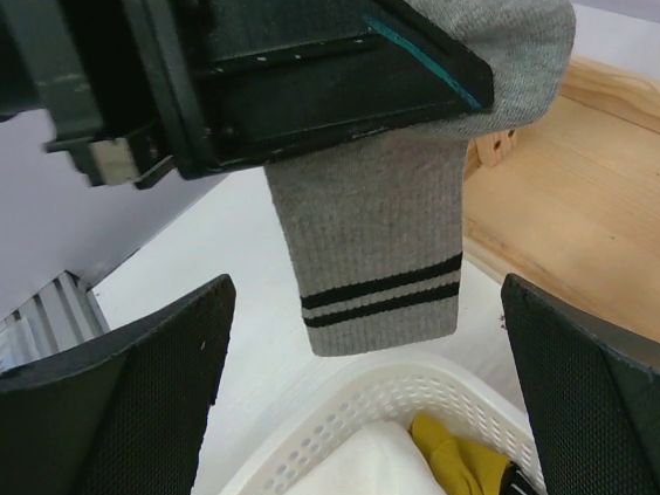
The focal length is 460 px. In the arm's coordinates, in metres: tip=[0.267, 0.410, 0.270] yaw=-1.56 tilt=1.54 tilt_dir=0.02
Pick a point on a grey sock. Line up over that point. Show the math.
Grey sock: at (370, 210)
Spot straight below the gripper: (462, 445)
Offset right in the image ≈ 0.003 m
Offset up in the image ≈ 0.029 m
Image right, in the arm's axes = (cos(yaw), sin(yaw)) = (cos(-1.56), sin(-1.56)) = (0.011, -1.000)
Image up, in the arm's axes = (-sin(yaw), cos(yaw)) = (1.000, 0.011)
Move = offset right · image right + offset up · image up = 0.003 · (0.011, -1.000) + 0.029 · (1.000, 0.011) = (0.029, -0.003) m
New position = tip + move = (0.267, 0.410) + (0.029, -0.003) = (0.296, 0.407) m
Distance to move = √(0.029² + (-0.003)²) = 0.029 m
Already lined up (within 0.02 m)? 0.029 ≥ 0.02, so no
